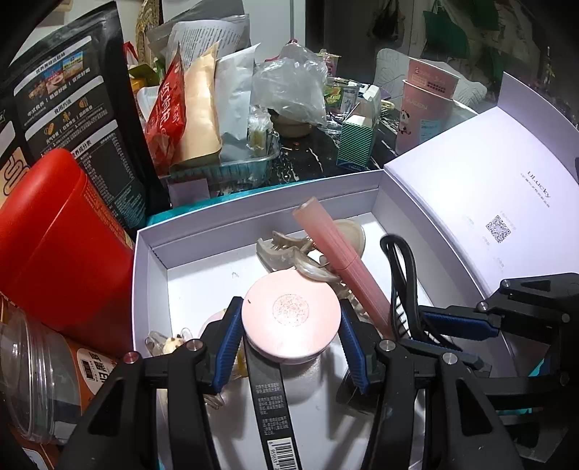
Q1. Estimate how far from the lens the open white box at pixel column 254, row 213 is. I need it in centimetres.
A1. Roughly 17 cm.

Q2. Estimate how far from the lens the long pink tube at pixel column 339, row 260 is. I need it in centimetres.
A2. Roughly 11 cm.

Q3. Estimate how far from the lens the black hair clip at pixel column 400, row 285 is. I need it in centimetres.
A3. Roughly 12 cm.

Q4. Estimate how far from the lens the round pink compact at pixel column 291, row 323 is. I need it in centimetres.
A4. Roughly 10 cm.

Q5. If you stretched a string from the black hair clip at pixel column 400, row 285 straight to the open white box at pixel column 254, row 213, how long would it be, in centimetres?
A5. About 12 cm, straight-line.

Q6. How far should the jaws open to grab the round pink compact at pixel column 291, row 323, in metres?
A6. About 0.05 m, judging by the image.

